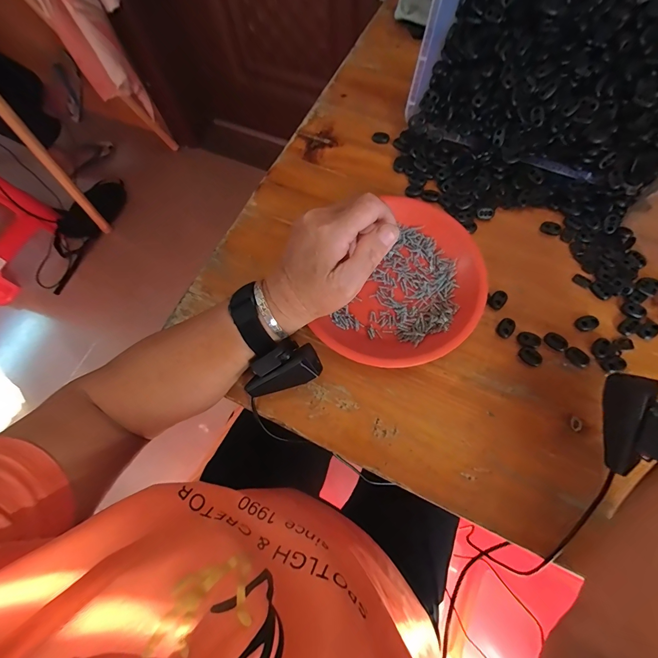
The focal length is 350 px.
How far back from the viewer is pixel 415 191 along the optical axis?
0.431m

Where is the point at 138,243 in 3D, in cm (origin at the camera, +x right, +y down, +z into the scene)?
(-77.7, -35.0, 142.1)

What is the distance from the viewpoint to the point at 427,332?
357 mm

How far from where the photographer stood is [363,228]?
0.861 ft

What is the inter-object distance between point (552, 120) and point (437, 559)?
0.568 metres

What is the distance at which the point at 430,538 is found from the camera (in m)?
0.496

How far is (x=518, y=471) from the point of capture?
1.045 feet

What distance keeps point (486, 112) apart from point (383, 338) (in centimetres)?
29.0

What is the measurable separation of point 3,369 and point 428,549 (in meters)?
1.669

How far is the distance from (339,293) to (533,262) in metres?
0.260

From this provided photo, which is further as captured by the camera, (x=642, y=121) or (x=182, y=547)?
(x=642, y=121)

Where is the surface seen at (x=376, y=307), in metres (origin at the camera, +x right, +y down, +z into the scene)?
(0.051, -0.023, 0.374)

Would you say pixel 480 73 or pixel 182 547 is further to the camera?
pixel 480 73

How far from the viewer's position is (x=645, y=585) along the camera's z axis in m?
0.222

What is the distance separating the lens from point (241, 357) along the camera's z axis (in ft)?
1.026

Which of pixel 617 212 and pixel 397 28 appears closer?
pixel 617 212

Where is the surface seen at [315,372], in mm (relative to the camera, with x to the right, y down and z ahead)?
(-12, 38, 311)

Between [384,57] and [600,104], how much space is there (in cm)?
29.7

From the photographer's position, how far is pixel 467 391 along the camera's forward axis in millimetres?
342

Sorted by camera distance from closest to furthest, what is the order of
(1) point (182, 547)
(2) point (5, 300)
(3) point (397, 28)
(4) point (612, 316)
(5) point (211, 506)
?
(1) point (182, 547), (5) point (211, 506), (4) point (612, 316), (3) point (397, 28), (2) point (5, 300)

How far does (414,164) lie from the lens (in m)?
0.437

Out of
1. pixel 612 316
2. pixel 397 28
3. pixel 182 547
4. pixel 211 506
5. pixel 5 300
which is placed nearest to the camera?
pixel 182 547

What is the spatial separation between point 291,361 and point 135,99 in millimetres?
1463
